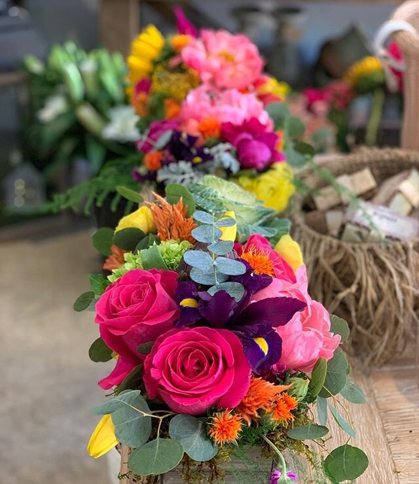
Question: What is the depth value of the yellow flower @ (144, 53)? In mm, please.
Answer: Along the camera's viewing axis, the yellow flower @ (144, 53) is 1217mm out.

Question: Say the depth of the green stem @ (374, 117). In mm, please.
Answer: The camera's distance to the green stem @ (374, 117) comes out to 1936mm.

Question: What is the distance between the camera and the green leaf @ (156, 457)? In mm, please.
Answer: The distance between the lens and the green leaf @ (156, 457) is 712mm.

